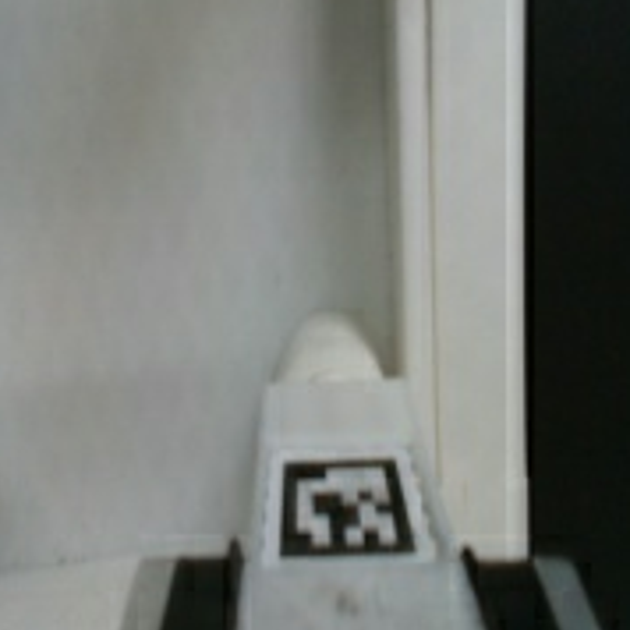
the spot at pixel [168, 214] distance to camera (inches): 6
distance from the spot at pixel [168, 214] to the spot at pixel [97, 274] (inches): 1
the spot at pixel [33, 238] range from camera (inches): 6
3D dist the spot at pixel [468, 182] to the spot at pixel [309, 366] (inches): 2
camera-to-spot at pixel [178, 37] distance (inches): 6
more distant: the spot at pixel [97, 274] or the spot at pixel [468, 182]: spot at pixel [97, 274]
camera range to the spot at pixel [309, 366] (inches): 5
